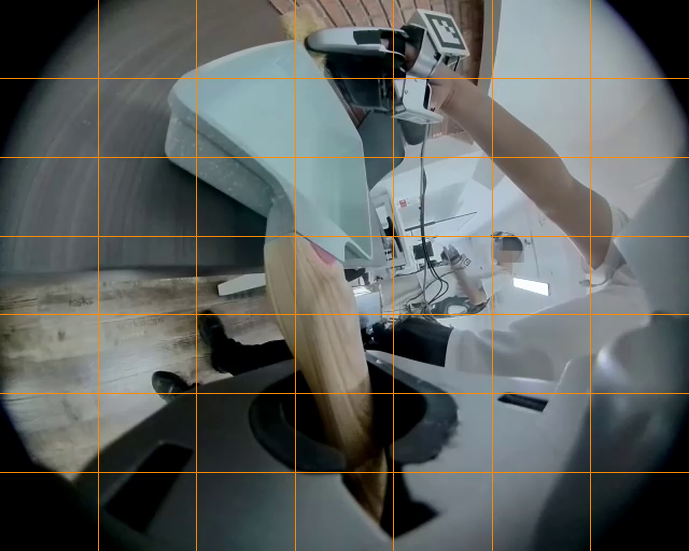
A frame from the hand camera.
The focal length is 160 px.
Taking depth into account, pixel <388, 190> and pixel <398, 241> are 411 mm apart.
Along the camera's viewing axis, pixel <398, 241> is 1084 mm out.
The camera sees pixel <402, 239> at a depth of 1085 mm.
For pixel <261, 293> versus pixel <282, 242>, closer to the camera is pixel <282, 242>.
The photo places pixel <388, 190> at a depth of 1136 mm.
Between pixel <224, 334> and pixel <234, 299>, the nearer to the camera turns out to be pixel <224, 334>.
